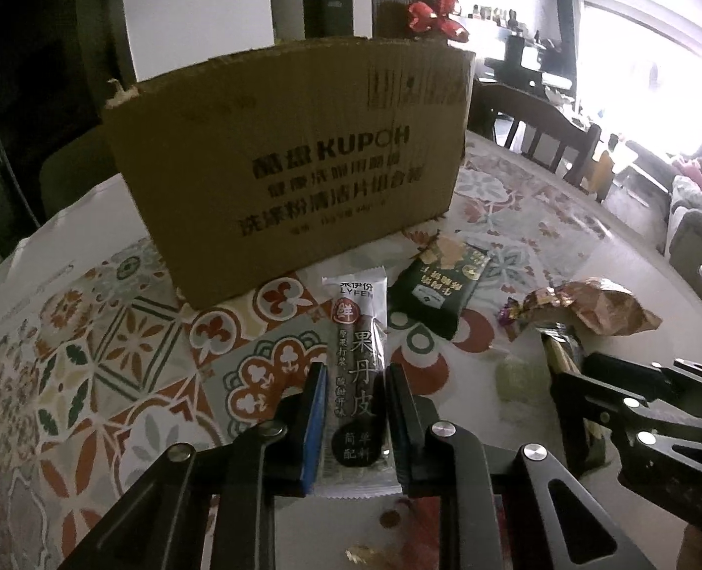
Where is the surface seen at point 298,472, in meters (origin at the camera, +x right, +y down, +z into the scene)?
(-0.013, 0.047, 0.065)

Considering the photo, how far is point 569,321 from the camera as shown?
0.174m

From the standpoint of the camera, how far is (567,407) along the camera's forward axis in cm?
11.0

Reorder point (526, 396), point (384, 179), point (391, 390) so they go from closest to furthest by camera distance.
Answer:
point (391, 390), point (526, 396), point (384, 179)

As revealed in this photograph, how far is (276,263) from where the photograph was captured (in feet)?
0.664

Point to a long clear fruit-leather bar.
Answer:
(358, 380)

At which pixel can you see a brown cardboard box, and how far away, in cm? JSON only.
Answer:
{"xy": [286, 157], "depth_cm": 15.2}

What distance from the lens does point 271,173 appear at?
15.4 centimetres

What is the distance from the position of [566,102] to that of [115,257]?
93.32 inches

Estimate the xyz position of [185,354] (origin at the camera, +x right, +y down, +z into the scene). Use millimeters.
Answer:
(-109, 45, 175)

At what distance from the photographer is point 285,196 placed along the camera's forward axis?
169 millimetres

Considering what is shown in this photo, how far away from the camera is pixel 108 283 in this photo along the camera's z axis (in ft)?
0.735

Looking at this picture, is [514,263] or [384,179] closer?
[384,179]

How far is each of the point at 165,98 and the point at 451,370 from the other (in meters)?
0.203

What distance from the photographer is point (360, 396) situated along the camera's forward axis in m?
0.108

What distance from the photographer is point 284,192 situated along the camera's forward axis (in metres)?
0.167

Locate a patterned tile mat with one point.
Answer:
[87,355]

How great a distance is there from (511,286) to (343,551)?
0.662ft

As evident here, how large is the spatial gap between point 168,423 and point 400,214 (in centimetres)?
21.8

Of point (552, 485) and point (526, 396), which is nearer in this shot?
point (552, 485)
